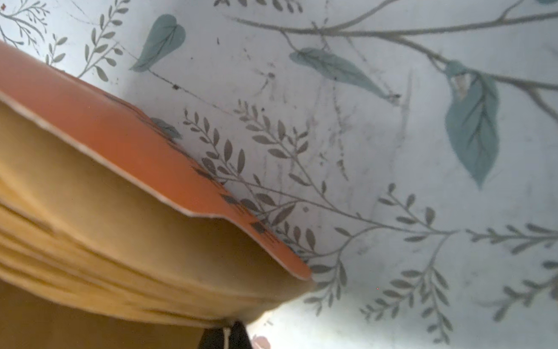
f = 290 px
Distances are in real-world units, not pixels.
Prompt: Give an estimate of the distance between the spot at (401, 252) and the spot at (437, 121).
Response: 46 mm

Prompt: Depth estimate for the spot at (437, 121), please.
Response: 113 mm

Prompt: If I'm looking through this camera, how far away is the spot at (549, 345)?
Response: 109 mm

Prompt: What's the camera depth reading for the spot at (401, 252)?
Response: 115 mm

